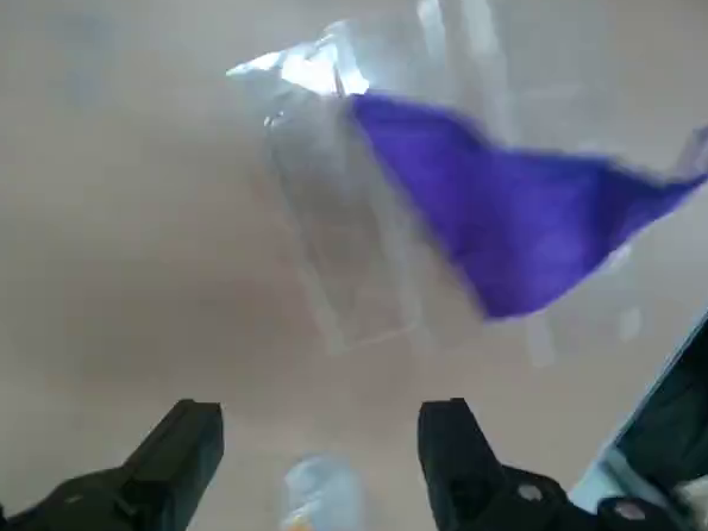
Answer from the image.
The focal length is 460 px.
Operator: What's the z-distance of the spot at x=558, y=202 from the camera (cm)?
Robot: about 31.7 centimetres
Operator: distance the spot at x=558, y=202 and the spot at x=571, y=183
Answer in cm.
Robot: about 1.5 centimetres
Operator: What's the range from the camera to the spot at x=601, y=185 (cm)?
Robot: about 30.9 centimetres
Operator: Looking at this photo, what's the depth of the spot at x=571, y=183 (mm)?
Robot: about 313 millimetres
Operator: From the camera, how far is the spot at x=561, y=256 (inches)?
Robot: about 12.9 inches
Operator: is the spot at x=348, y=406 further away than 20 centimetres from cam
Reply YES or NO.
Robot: YES
